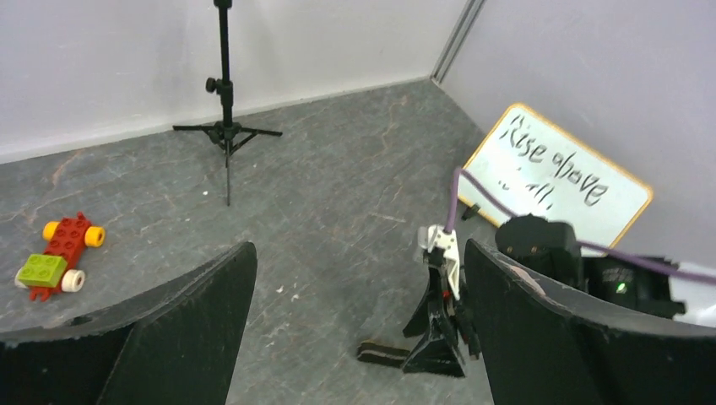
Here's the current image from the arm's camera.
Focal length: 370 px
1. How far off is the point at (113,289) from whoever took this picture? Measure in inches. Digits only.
19
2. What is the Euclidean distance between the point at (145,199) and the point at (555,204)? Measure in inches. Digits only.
27
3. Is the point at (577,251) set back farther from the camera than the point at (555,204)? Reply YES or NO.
NO
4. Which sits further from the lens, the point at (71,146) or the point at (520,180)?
point at (520,180)
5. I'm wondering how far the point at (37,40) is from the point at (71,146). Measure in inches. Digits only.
6
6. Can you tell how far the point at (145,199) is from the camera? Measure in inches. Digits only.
22
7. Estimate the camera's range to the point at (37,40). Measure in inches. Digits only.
18
